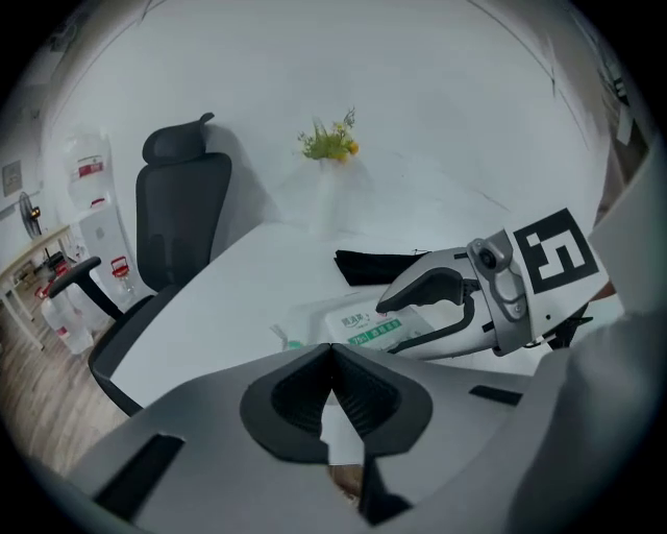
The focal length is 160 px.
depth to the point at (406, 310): 207 millimetres
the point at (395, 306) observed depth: 169 millimetres
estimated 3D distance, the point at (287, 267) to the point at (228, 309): 152 millimetres
